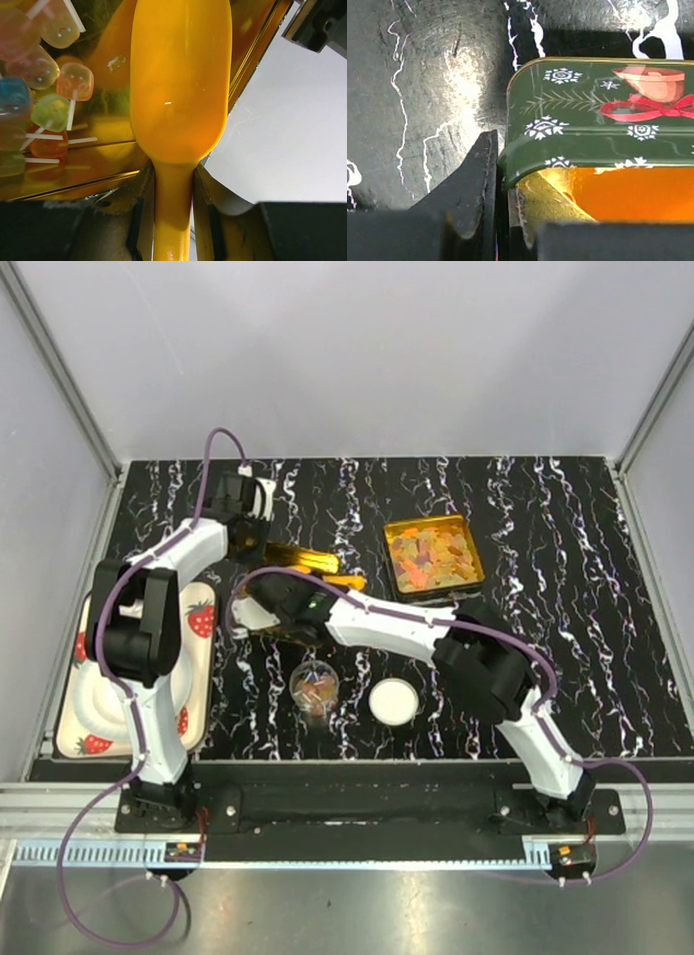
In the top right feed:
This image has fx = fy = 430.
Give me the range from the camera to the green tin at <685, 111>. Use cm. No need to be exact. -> 11 cm
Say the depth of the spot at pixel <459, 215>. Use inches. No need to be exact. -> 3 in
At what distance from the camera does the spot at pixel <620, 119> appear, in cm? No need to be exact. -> 11 cm
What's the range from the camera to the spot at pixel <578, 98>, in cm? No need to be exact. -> 12 cm
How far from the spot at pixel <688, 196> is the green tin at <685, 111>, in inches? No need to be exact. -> 2 in
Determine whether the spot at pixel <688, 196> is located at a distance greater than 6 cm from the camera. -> yep
